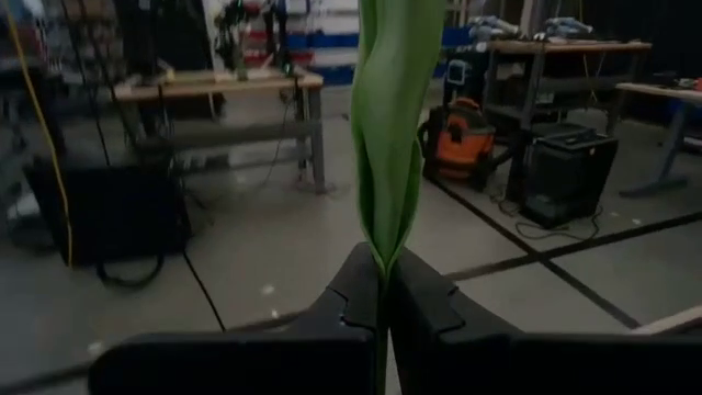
larger camera distance point column 94, row 342 or point column 670, row 24: point column 670, row 24
point column 433, row 110 or the tulip stem located at column 386, row 154 nearer camera: the tulip stem located at column 386, row 154
more remote of point column 168, row 157 and point column 497, row 112: point column 497, row 112
distance from camera to point column 559, row 145: 2.10 m
